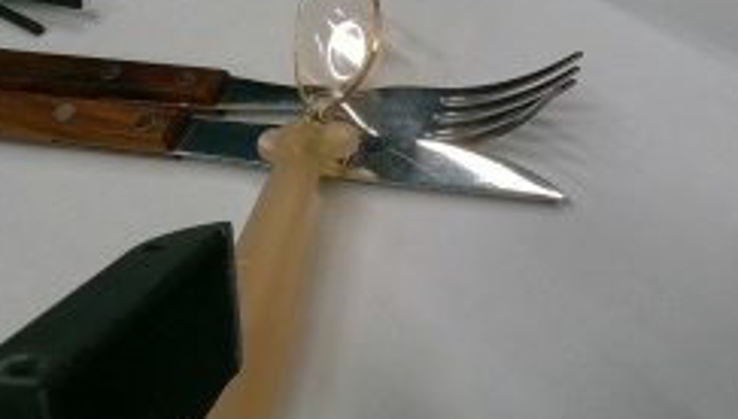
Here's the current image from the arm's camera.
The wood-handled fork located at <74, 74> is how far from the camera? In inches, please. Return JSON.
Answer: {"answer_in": 8.4}
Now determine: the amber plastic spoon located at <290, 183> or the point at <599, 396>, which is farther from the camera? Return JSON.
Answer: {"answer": "amber plastic spoon located at <290, 183>"}
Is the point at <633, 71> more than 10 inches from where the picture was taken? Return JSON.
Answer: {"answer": false}
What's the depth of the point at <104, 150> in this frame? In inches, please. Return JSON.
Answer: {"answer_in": 8.1}
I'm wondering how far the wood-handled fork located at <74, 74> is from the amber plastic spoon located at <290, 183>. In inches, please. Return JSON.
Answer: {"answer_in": 3.7}
